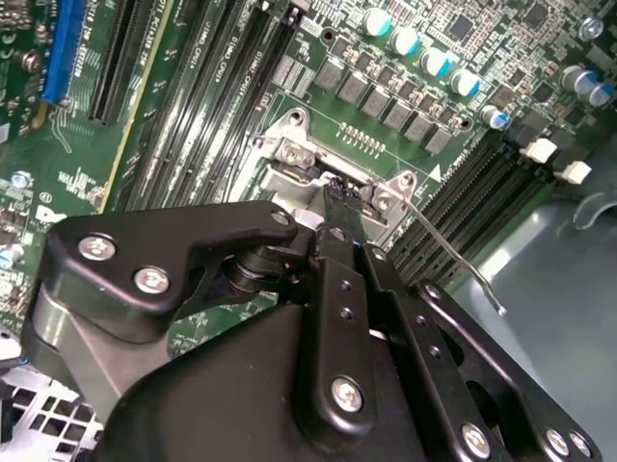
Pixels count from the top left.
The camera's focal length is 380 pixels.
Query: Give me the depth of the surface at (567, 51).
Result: The camera is 14.2 cm from the surface at (567, 51).
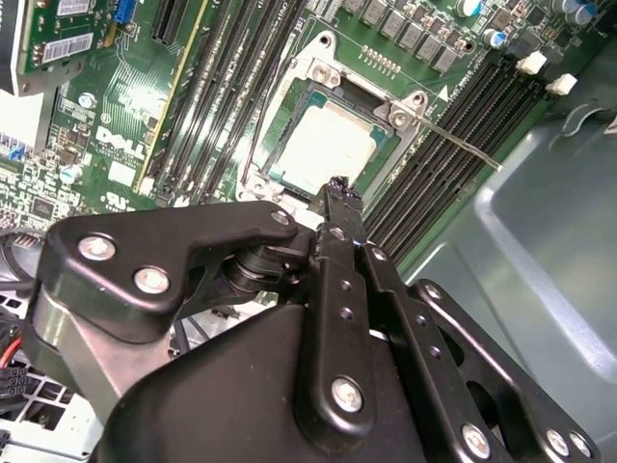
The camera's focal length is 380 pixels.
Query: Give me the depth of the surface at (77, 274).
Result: The camera is 6.3 cm from the surface at (77, 274).
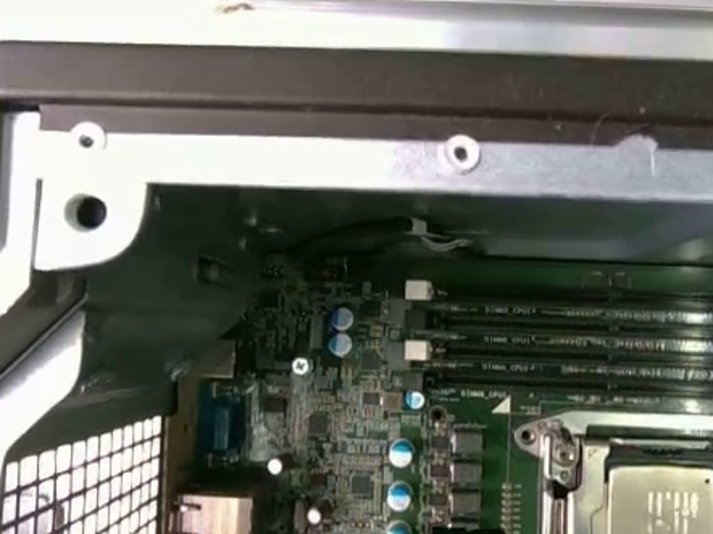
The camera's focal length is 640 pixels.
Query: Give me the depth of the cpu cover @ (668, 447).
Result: The camera is 21.0 cm from the cpu cover @ (668, 447).
